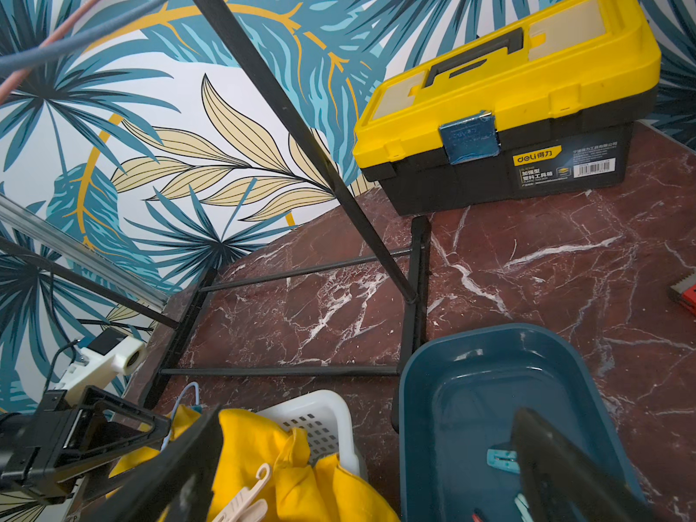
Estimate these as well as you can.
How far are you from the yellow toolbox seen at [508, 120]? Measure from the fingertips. about 36 centimeters
